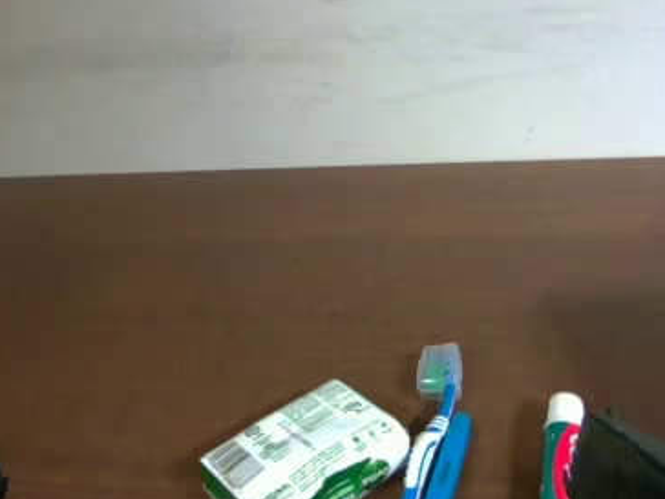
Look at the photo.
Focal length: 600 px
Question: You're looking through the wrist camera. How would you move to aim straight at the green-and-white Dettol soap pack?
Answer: 0 centimeters to the right / 13 centimeters down.

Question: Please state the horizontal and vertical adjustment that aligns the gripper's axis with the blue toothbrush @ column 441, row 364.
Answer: 8 centimeters to the right / 14 centimeters down.

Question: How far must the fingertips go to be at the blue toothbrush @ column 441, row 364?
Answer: 26 centimeters.

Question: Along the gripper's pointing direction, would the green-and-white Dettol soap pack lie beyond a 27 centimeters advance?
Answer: No.

